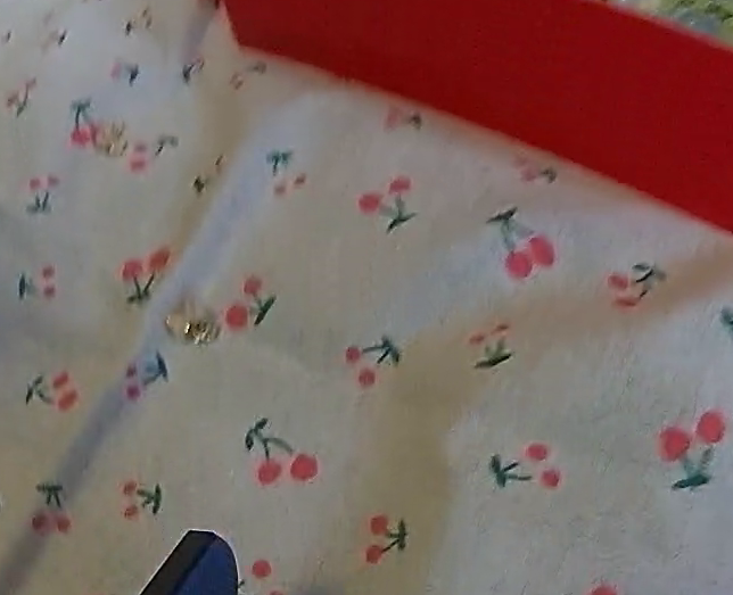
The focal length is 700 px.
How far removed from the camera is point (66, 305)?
18.4cm

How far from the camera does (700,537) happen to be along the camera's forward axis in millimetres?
119

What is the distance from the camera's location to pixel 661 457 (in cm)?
12.9

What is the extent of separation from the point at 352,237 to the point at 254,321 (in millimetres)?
32

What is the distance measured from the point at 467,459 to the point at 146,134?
0.479ft

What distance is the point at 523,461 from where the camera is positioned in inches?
5.33

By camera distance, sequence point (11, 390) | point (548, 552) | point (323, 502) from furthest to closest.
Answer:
1. point (11, 390)
2. point (323, 502)
3. point (548, 552)

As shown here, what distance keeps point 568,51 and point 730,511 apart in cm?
10.8

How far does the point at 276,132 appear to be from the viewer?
0.652 feet

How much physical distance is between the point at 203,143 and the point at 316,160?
41 mm

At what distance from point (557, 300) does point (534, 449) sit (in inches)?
1.47

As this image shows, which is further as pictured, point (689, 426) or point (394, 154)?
point (394, 154)

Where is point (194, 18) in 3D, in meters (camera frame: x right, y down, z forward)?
(-0.067, -0.102, 0.241)

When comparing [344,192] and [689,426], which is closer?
[689,426]

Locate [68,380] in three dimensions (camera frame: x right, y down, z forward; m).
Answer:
(-0.079, 0.020, 0.171)

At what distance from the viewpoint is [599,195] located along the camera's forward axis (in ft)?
0.559

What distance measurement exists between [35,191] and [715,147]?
0.197 m

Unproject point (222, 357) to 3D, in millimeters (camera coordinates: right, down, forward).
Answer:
(-35, 14, 167)

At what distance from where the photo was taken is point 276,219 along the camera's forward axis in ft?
0.601

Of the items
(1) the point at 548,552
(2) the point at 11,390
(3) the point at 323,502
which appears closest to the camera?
(1) the point at 548,552

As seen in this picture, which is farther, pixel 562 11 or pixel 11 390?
pixel 11 390

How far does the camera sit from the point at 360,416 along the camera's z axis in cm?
15.2

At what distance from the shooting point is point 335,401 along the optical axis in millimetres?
156
